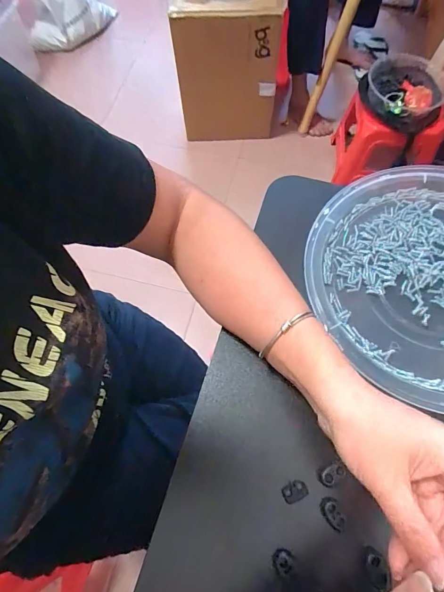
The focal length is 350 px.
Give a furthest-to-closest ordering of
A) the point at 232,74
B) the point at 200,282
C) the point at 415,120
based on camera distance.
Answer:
the point at 232,74, the point at 415,120, the point at 200,282

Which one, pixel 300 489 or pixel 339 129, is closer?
pixel 300 489

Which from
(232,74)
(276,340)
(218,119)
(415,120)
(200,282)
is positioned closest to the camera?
(276,340)

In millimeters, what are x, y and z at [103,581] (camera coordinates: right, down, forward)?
(-319, 771, 937)

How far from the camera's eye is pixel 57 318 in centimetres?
25.1

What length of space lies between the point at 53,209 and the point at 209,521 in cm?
30.4

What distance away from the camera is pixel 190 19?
124.1 centimetres

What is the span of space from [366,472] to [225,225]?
0.212 meters

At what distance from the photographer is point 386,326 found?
309mm

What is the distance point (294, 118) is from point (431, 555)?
1.596 m

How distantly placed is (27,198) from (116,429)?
0.302 metres

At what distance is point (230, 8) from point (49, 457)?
4.816 feet

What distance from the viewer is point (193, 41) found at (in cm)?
129.5

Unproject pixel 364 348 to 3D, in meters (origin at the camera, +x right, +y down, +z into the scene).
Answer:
(0.123, 0.045, 0.299)

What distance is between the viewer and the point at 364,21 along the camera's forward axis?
152.4 cm

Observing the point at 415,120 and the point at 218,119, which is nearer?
the point at 415,120

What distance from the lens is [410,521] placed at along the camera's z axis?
0.627 feet

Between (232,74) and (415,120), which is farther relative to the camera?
(232,74)

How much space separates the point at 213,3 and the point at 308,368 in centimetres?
147.5

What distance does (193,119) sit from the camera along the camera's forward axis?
1.554 meters

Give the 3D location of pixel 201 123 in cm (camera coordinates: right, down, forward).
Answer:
(-9.2, -77.2, 155.4)

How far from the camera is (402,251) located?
0.335 metres

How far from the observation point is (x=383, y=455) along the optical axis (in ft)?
0.650
